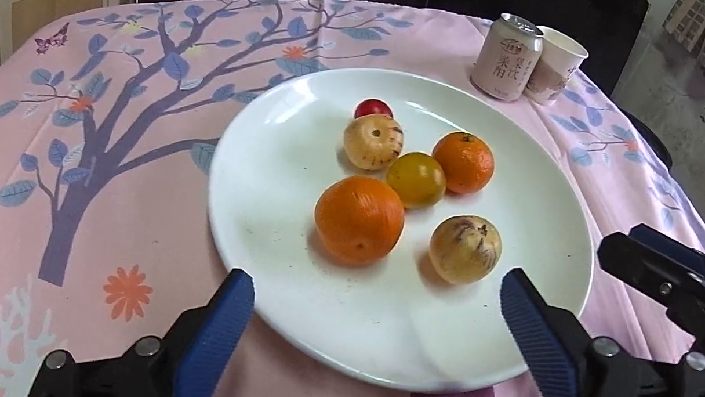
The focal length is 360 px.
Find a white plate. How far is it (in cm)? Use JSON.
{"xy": [277, 158], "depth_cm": 23.4}
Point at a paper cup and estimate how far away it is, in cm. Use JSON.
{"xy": [559, 65], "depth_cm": 36.4}
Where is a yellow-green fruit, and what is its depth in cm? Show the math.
Position in the image: (415, 180)
Endpoints: (399, 156), (435, 203)
Span in pixels = √((435 - 399)² + (203 - 156)²) = 59 px
Physical span ≈ 3.7 cm
Depth = focal length × physical span / span in pixels = 360 × 3.7 / 59 = 22.6 cm
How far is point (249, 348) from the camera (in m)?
0.159
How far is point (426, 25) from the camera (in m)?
0.483
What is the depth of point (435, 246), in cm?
19.3
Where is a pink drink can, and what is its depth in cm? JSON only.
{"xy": [507, 56], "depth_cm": 35.2}
